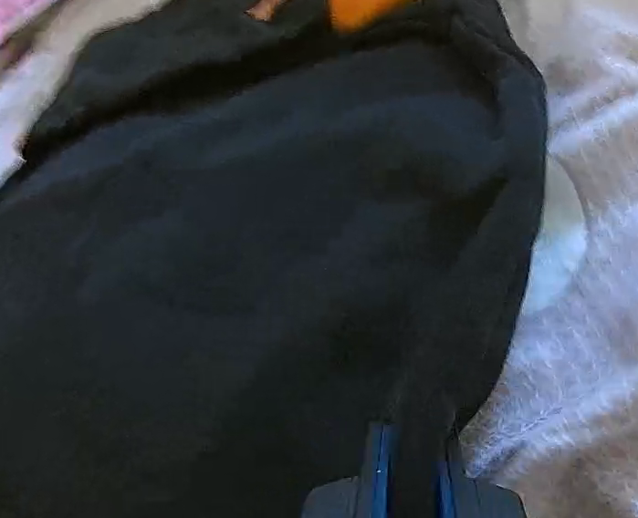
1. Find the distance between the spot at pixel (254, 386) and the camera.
Roughly 6.0 in.
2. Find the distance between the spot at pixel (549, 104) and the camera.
Roughly 7.0 in.
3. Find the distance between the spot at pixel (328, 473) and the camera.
Roughly 5.2 in.
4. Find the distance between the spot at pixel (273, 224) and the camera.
Roughly 7.5 in.
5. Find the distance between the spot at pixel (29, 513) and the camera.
Roughly 7.0 in.
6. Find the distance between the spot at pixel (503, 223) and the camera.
Roughly 5.6 in.
